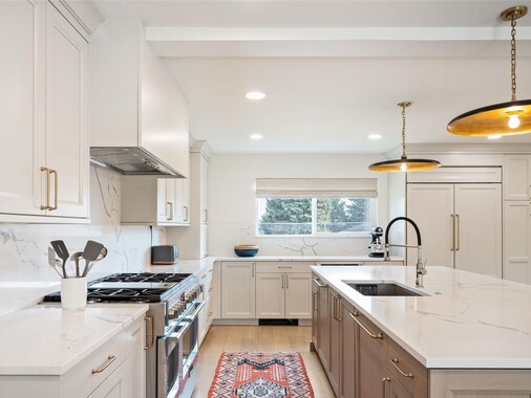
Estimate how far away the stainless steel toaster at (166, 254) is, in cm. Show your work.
Edges: (150, 254), (178, 254)
True size ≈ 29.1 cm
Size in the image = 178 - 150 = 28 px
Focal length ≈ 370 px
Distance = focal length · true size / size in the image = 370 · 29.1 / 28 = 384.5 cm
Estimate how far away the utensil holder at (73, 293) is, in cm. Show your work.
Edges: (73, 277), (73, 310)
True size ≈ 15.9 cm
Size in the image = 310 - 277 = 33 px
Distance = focal length · true size / size in the image = 370 · 15.9 / 33 = 178.3 cm
